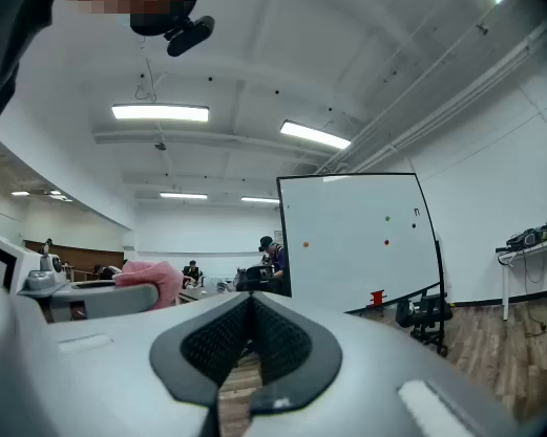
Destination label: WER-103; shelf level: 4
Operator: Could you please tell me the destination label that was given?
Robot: WER-103
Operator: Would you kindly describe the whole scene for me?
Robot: This is a wide-angle view of a large indoor room with white walls, a white ceiling and a wood-look floor. A big board on a dark frame stands right of centre, with a person in a dark cap beside it. Pale and dark parts of equipment fill the foreground, and a pink cloth-like item lies to the left.
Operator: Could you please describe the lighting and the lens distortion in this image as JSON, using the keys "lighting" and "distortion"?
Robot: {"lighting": "bright indoor ceiling lights", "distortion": "strong wide-angle curvature"}
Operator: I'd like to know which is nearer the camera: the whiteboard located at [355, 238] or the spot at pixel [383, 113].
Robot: The whiteboard located at [355, 238].
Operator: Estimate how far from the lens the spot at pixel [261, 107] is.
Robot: 7.7 feet.
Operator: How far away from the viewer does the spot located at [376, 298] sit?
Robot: 2.8 feet.
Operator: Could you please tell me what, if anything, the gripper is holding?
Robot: Nothing that can be seen.
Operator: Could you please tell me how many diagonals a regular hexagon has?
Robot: A regular hexagon has nine diagonals.
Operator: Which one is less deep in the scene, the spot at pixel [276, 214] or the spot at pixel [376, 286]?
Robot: The spot at pixel [376, 286].
